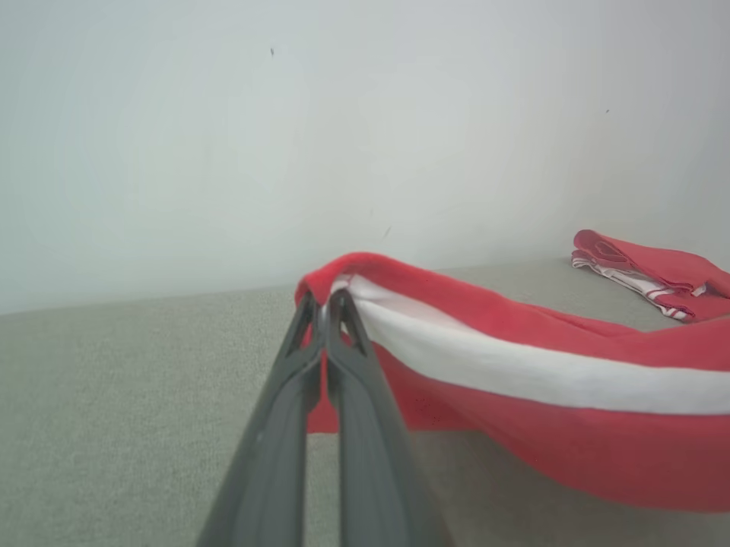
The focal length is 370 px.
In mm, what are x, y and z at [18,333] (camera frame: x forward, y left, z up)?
(303, 330, -57)

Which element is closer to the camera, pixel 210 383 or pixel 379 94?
pixel 210 383

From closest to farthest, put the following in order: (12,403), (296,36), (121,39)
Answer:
(12,403) < (121,39) < (296,36)

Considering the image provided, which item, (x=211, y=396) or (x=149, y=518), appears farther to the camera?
(x=211, y=396)

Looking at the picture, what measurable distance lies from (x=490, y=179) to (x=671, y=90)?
0.403 meters

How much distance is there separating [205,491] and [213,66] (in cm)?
46.9

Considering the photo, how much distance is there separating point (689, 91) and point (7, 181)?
114.0 centimetres

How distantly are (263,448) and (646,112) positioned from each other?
93.0 centimetres

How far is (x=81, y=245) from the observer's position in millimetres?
454

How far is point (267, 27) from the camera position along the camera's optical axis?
45.2 centimetres

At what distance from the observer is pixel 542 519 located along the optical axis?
0.718 ft

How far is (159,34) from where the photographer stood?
1.339 feet

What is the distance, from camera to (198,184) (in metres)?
0.489

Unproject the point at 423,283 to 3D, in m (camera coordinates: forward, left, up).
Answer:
(0.121, -0.018, -0.003)

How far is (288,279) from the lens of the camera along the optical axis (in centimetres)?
60.2

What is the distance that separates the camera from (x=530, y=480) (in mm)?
239

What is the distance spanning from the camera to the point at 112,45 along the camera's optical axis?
1.287 ft

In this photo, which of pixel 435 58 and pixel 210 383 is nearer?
pixel 210 383

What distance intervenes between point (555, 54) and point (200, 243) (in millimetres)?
629

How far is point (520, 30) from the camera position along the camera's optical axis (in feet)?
1.908

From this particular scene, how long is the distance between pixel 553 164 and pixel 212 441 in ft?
2.381

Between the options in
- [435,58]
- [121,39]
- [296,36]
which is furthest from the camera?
[435,58]

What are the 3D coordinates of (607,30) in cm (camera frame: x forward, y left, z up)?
(63.3, -39.0, 39.4)
